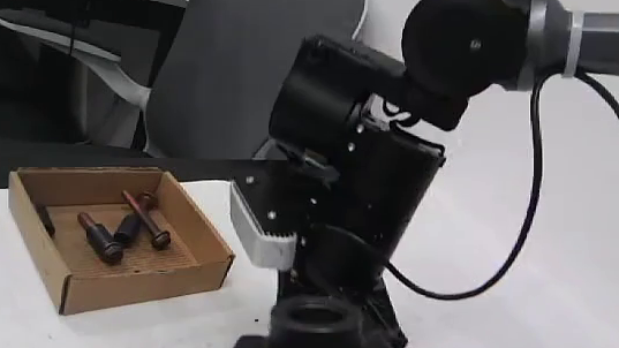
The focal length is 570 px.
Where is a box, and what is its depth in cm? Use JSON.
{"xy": [188, 250], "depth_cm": 57.5}
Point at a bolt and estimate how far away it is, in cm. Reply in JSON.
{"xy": [110, 250], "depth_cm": 51.0}
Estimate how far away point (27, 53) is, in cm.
244.0
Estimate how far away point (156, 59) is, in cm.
148.2
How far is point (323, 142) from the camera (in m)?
0.350
